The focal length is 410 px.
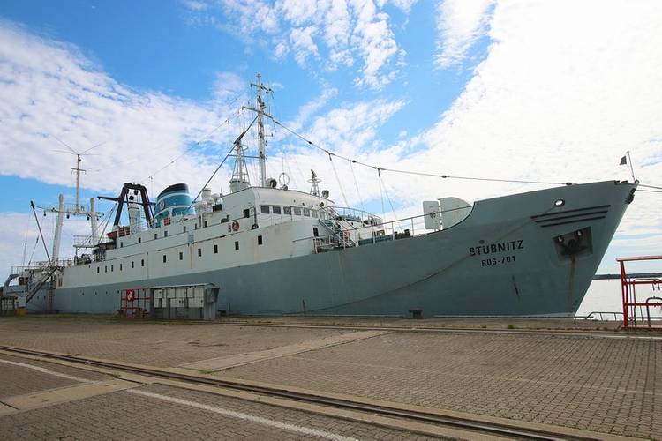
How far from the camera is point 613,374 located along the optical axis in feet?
18.7

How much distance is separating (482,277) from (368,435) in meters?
10.1

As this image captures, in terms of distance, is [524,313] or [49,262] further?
[49,262]

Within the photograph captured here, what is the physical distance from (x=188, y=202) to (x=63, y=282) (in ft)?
60.1

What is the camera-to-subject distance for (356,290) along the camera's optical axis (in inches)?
634

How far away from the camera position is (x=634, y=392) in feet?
16.0

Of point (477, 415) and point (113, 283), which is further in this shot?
point (113, 283)

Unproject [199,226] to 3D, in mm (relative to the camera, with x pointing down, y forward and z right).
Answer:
(323, 23000, -7420)

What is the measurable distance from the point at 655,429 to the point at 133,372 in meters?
7.58

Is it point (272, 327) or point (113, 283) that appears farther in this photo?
point (113, 283)

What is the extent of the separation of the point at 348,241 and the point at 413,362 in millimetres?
10734

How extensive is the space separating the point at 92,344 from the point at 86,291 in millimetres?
24661

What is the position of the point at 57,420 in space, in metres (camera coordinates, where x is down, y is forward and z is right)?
(2.34, 4.79, -3.20)

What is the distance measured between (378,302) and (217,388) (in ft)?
33.3

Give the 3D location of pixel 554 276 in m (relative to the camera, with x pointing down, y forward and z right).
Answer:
(1.65, 12.04, 6.59)

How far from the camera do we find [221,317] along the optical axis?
1930cm

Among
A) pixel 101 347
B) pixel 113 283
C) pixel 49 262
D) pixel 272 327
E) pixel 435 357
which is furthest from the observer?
pixel 49 262

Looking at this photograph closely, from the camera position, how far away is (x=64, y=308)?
118 ft

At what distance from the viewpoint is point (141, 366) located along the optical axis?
781cm

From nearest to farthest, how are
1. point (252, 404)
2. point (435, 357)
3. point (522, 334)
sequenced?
1. point (252, 404)
2. point (435, 357)
3. point (522, 334)

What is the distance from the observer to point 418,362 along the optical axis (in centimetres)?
724

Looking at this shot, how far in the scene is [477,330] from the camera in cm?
1012

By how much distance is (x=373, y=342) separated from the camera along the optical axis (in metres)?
9.47
